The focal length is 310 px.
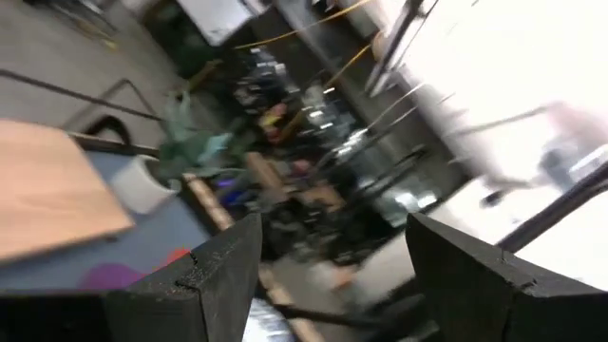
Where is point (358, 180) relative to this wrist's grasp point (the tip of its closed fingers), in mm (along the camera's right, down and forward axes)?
(618, 50, 3618)

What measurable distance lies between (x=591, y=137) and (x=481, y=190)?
4.122 feet

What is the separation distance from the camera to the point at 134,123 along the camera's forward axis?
2.46 meters

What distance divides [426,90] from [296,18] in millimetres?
1842

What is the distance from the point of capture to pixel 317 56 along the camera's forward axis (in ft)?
12.59

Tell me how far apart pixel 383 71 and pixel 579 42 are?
1.84 metres

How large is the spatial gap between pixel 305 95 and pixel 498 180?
2.40 m

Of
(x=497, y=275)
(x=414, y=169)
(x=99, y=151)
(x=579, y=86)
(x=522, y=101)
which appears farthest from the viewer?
(x=414, y=169)

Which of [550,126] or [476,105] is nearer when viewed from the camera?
[550,126]

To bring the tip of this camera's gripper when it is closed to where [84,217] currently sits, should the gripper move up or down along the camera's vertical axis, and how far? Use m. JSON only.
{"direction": "down", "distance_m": 0.044}

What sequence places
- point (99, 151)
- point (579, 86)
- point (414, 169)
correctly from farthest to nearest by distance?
point (414, 169)
point (579, 86)
point (99, 151)

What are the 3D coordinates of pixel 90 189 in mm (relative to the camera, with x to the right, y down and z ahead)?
(-359, 25, 506)

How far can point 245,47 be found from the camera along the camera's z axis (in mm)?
3892

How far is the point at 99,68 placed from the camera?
8.717 ft

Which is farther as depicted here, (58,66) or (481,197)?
(481,197)

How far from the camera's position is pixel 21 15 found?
2210 mm

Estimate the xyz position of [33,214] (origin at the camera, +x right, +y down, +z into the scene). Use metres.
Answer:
(-0.344, 0.050, 0.383)

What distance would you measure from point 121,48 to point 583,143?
4.49 metres

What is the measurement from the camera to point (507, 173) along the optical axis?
315.5cm

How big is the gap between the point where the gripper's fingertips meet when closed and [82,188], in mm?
531

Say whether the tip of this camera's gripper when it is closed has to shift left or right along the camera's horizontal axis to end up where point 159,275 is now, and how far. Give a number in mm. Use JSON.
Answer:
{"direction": "left", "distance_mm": 41}

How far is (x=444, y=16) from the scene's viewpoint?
111.48 inches

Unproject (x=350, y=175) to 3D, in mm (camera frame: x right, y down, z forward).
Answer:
(526, 11, 3737)

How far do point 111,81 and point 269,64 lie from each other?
5.917 ft

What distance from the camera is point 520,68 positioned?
2.44m

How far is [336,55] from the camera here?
382.9 cm

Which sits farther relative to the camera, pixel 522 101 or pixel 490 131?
pixel 490 131
